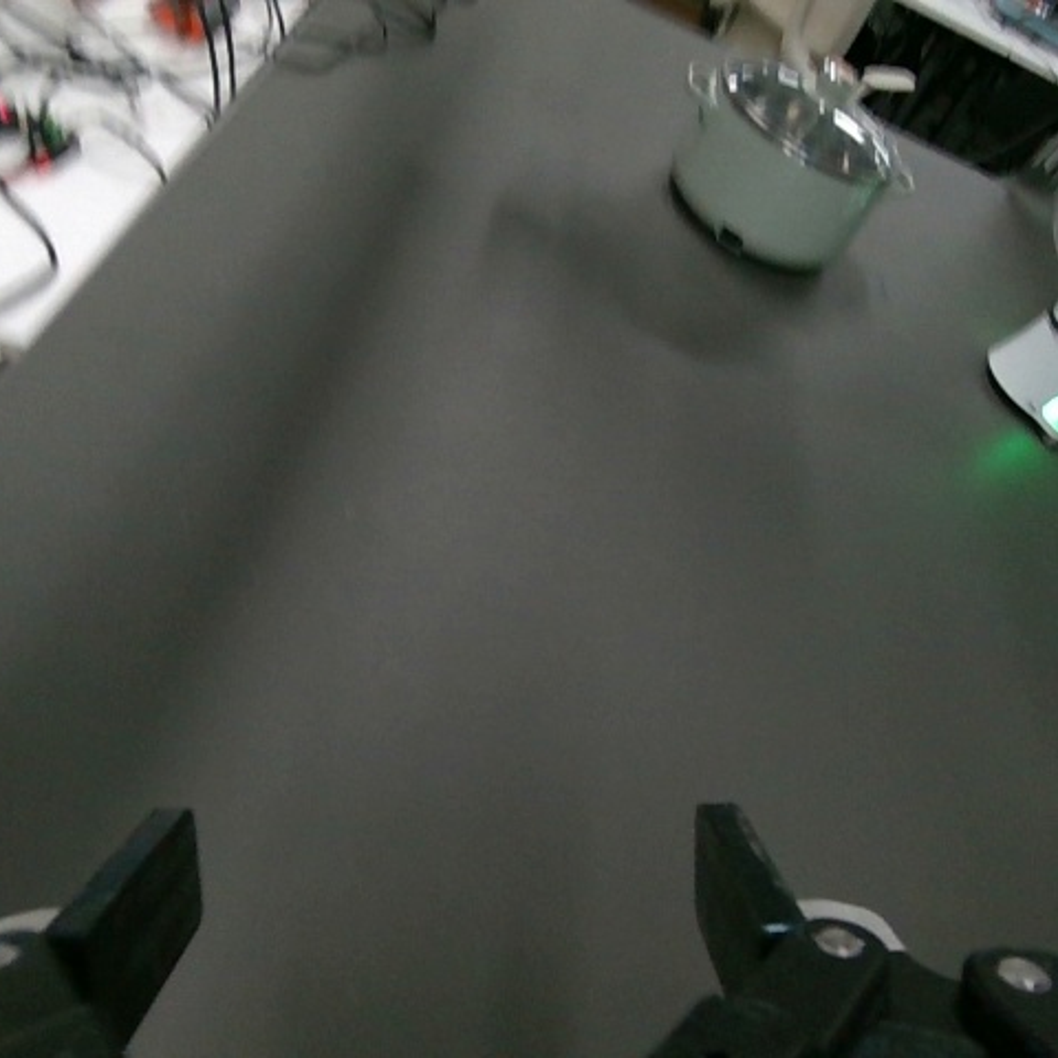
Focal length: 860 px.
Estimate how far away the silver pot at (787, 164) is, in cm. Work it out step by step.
Actual span ≈ 20.6 cm
Edges: (779, 263), (808, 76)
Span in pixels = √((808 − 779)² + (263 − 76)²) = 189 px
Depth = focal length × actual span / span in pixels = 860 × 20.6 / 189 = 93.7 cm
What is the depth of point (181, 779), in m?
0.47
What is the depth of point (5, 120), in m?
0.71
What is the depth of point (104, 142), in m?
0.75
